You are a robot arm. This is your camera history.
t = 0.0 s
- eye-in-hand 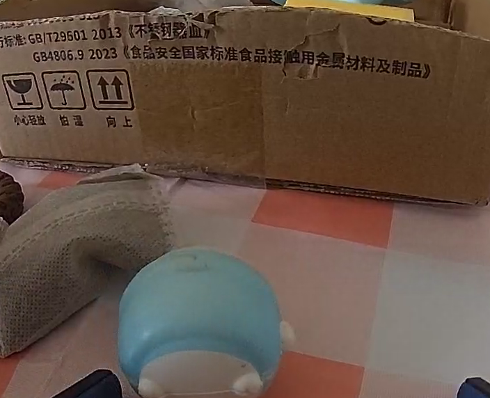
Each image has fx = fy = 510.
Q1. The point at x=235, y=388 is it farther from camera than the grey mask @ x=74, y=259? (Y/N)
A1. N.

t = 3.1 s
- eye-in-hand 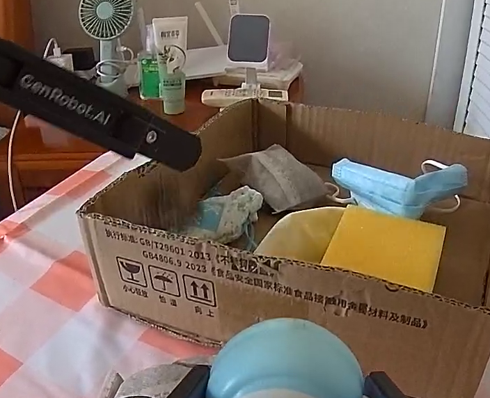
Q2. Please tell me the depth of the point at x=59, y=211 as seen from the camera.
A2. 18.1 inches.

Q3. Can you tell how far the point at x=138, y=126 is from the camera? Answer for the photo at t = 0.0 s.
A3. 8.8 inches.

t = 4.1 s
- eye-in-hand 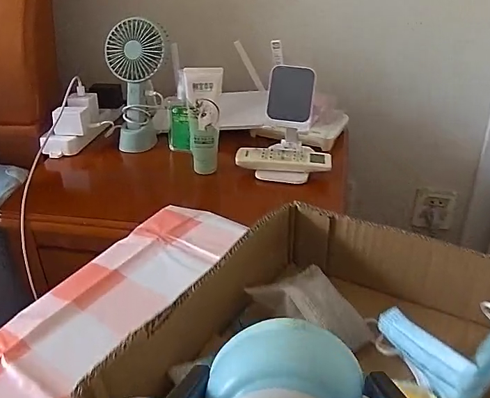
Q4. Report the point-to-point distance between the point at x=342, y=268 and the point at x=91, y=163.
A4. 19.7 inches.

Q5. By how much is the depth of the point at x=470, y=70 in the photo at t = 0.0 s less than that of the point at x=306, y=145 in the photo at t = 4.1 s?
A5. 25.4 inches.

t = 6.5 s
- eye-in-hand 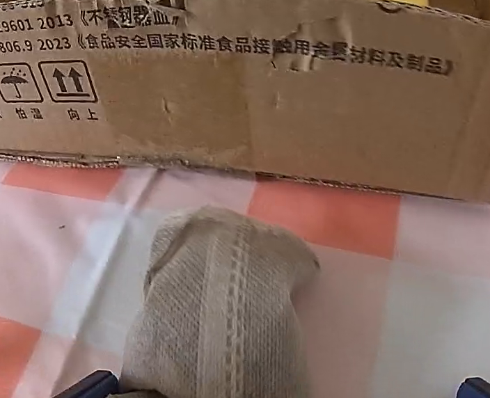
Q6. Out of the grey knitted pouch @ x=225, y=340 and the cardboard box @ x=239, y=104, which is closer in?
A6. The grey knitted pouch.

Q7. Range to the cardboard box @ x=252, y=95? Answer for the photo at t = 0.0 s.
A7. 7.9 inches.

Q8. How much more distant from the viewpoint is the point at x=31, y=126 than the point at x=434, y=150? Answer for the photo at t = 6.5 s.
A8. 1.3 inches.

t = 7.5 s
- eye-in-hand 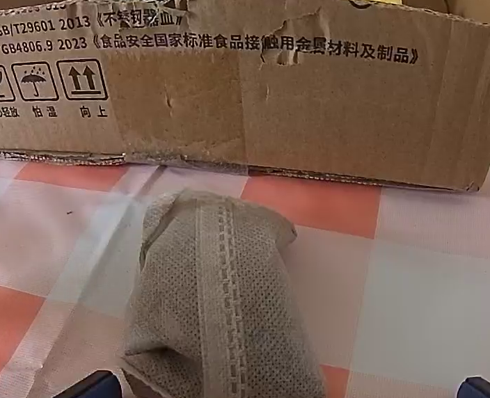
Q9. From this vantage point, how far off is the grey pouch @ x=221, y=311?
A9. 5.6 inches.

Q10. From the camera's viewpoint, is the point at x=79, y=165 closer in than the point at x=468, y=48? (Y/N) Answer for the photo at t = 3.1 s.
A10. Y.

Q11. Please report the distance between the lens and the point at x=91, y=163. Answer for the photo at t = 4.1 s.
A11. 31.1 inches.

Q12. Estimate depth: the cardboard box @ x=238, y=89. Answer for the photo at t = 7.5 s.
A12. 7.5 inches.

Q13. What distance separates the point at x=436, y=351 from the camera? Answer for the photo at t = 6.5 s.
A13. 6.0 inches.

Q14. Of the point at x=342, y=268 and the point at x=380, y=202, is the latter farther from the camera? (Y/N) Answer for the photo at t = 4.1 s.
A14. Y.

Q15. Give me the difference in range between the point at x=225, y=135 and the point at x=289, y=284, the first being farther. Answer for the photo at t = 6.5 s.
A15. 1.3 inches.

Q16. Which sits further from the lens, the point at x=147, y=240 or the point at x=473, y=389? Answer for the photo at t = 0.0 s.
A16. The point at x=147, y=240.

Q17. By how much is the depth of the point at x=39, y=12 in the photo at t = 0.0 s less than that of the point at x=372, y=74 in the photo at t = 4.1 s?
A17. 25.2 inches.

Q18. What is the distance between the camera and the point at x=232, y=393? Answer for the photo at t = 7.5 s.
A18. 5.3 inches.

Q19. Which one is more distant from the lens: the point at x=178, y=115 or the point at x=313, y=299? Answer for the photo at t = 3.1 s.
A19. The point at x=178, y=115.

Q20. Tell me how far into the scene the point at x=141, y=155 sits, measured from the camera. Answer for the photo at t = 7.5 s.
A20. 8.8 inches.

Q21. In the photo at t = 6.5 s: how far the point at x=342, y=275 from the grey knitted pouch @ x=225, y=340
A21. 2.3 inches.

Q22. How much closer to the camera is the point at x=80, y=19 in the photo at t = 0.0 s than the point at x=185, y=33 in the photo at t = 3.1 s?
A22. 22.3 inches.

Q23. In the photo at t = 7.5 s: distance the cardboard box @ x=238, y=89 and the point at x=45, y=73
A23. 3.3 inches.

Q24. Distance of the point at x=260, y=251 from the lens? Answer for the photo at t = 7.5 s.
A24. 6.1 inches.

